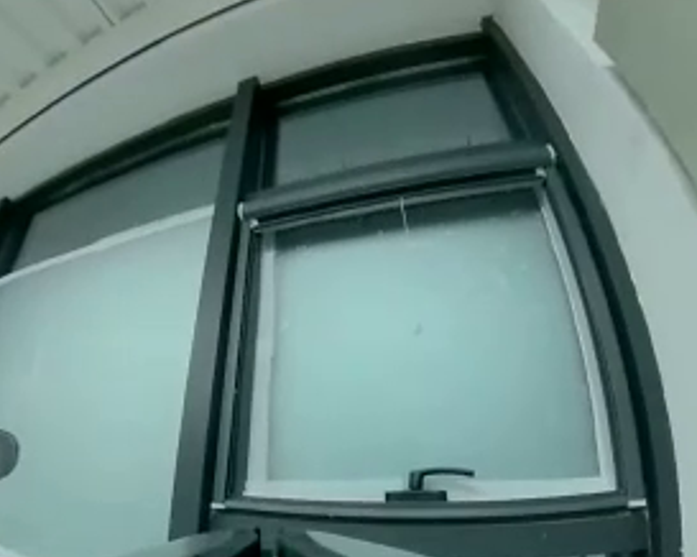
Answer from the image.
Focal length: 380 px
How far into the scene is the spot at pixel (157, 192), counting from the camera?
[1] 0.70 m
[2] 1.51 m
[2] 1.51 m
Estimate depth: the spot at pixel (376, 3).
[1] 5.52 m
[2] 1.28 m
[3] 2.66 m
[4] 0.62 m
[2] 1.28 m
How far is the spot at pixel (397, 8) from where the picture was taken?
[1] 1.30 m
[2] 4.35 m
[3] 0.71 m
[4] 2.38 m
[1] 1.30 m
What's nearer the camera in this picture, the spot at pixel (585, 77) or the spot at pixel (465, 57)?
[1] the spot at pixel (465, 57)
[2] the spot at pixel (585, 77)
[2] the spot at pixel (585, 77)
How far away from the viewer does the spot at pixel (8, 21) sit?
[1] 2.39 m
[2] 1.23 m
[2] 1.23 m
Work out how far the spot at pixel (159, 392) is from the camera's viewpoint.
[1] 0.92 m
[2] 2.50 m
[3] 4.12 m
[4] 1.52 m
[1] 0.92 m
